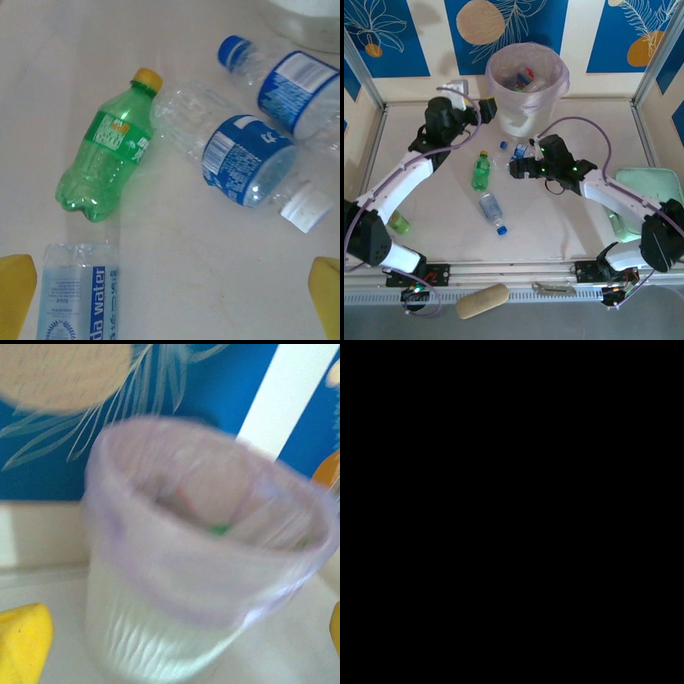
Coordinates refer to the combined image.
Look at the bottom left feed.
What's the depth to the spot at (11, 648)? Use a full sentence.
The distance from the camera to the spot at (11, 648) comes out to 7.8 cm.
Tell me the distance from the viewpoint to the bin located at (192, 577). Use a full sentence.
From the lens, the bin located at (192, 577) is about 20.8 cm away.
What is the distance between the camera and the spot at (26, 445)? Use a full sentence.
The spot at (26, 445) lies at roughly 37.2 cm from the camera.
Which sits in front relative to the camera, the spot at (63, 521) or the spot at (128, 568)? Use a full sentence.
Looking at the spot at (63, 521) and the spot at (128, 568), what sits nearer the lens is the spot at (128, 568).
